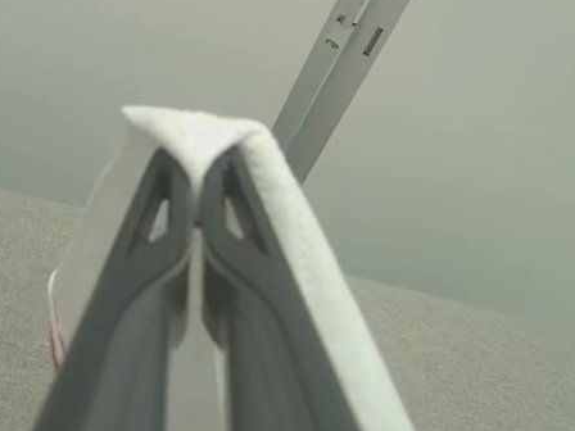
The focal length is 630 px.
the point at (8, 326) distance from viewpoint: 34 centimetres.
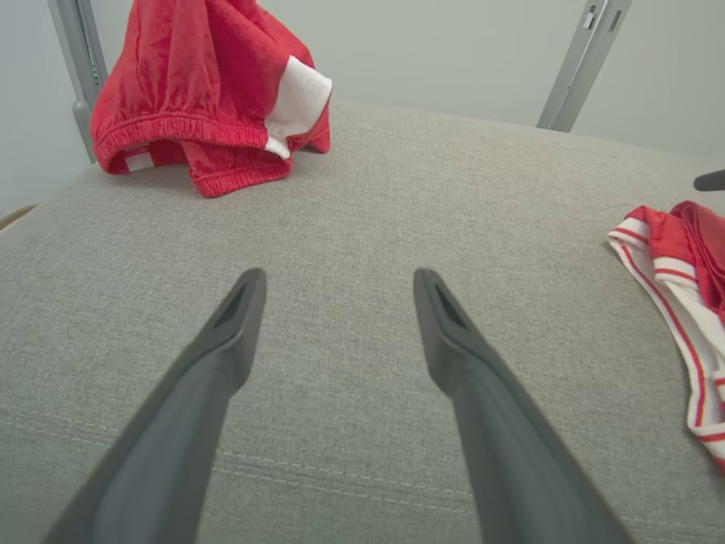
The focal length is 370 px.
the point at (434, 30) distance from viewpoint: 69 centimetres.
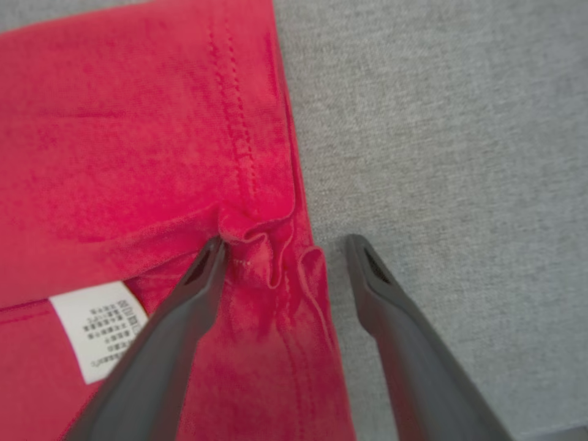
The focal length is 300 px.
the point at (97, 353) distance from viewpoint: 9 centimetres.
